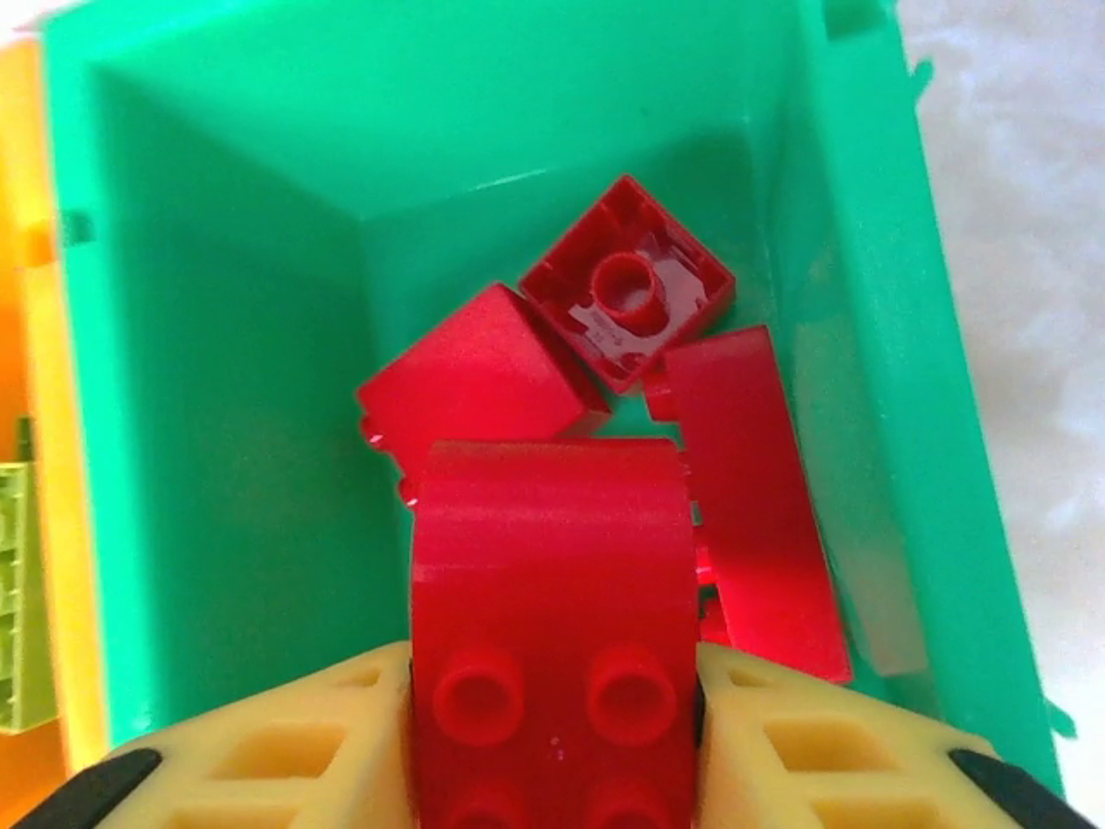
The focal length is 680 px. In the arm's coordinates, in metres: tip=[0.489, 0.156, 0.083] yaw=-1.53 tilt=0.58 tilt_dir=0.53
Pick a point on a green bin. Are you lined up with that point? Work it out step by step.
Green bin: pixel (208, 277)
Where the gripper would land: (557, 678)
Gap right in the image ≈ -0.065 m
Gap up in the image ≈ 0.062 m
Image right, in the arm's axes = (cos(yaw), sin(yaw)) = (cos(-1.53), sin(-1.53)) = (0.041, -0.999)
Image up, in the arm's axes = (-sin(yaw), cos(yaw)) = (0.999, 0.041)
Move = gap right × image right + gap up × image up = -0.065 × (0.041, -0.999) + 0.062 × (0.999, 0.041) = (0.059, 0.067) m
New position = tip + move = (0.489, 0.156) + (0.059, 0.067) = (0.548, 0.223) m
Distance to move = √(0.059² + 0.067²) = 0.089 m
Lined up (within 0.02 m)? 0.089 ≥ 0.02, so no
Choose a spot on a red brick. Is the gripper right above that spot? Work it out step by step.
Red brick: pixel (549, 589)
Where the gripper would land: (557, 678)
Gap right in the image ≈ 0.006 m
Gap up in the image ≈ 0.016 m
Image right, in the arm's axes = (cos(yaw), sin(yaw)) = (cos(-1.53), sin(-1.53)) = (0.041, -0.999)
Image up, in the arm's axes = (-sin(yaw), cos(yaw)) = (0.999, 0.041)
Move = gap right × image right + gap up × image up = 0.006 × (0.041, -0.999) + 0.016 × (0.999, 0.041) = (0.016, -0.005) m
New position = tip + move = (0.489, 0.156) + (0.016, -0.005) = (0.505, 0.151) m
Distance to move = √(0.016² + (-0.005)²) = 0.017 m
Lined up (within 0.02 m)? 0.017 < 0.02, so yes
